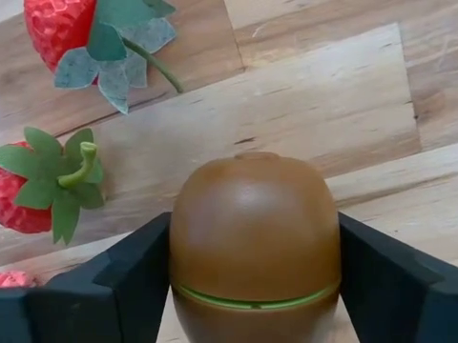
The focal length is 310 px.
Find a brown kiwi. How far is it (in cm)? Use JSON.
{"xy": [254, 250], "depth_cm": 7.7}
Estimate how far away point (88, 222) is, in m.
0.126
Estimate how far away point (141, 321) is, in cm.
7.4
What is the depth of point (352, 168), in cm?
11.4
